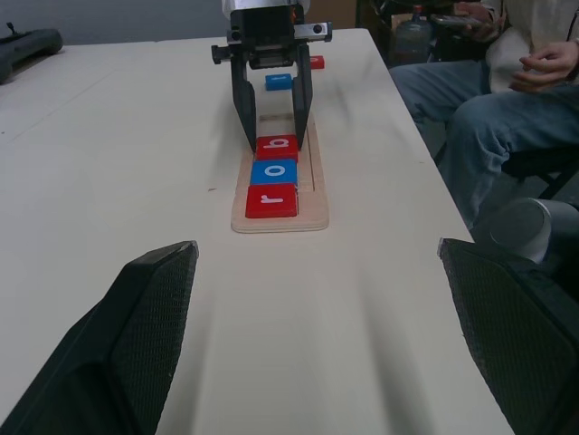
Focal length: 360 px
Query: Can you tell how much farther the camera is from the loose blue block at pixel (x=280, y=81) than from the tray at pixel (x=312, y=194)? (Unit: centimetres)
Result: about 17.2 centimetres
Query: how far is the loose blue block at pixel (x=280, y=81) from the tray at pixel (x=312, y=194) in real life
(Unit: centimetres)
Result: about 22.6 centimetres
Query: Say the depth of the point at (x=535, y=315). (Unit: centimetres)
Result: about 6.5 centimetres
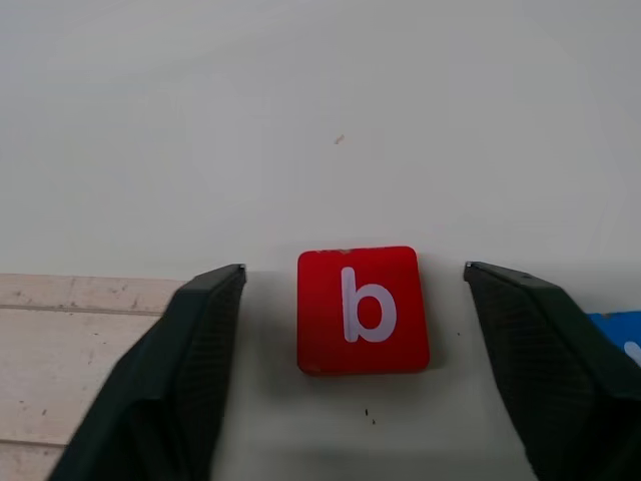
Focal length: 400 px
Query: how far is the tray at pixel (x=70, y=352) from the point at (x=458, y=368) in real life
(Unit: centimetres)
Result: about 11.3 centimetres
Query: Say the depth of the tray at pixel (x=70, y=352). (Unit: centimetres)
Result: about 11.8 centimetres
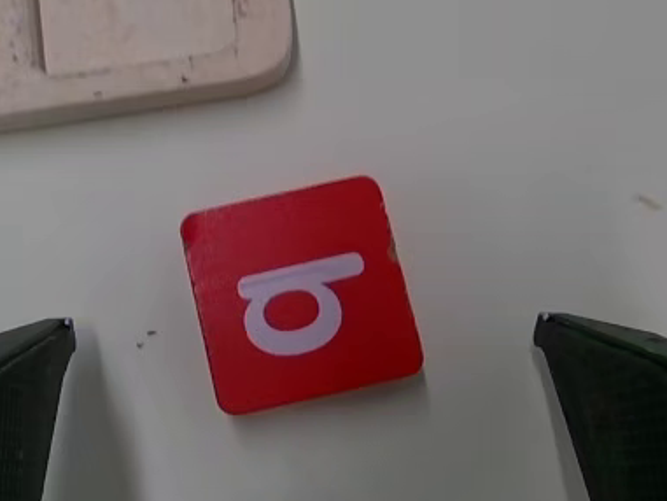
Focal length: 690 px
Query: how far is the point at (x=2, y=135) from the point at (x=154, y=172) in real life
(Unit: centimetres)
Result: about 2.9 centimetres
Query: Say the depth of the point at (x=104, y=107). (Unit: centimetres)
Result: about 12.1 centimetres
